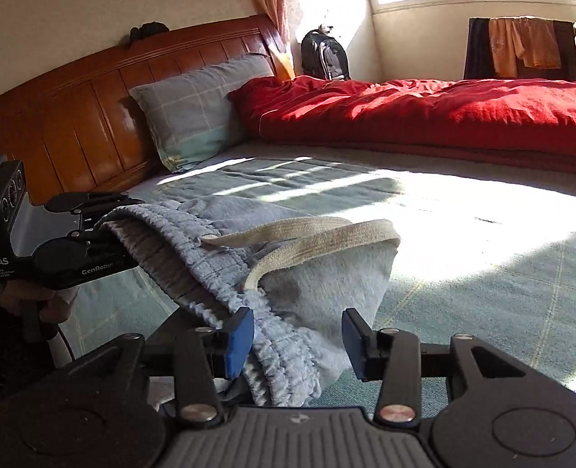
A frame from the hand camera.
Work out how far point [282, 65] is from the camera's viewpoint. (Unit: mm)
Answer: Its depth is about 1344 mm.
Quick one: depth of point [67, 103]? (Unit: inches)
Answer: The depth is 37.1 in.
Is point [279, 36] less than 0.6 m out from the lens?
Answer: Nope
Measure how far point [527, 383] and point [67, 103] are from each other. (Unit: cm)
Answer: About 131.9 cm, straight-line.
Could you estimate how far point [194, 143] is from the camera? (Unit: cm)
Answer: The camera is 114.4 cm from point [194, 143].
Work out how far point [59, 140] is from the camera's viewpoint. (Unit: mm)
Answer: That's 947 mm.
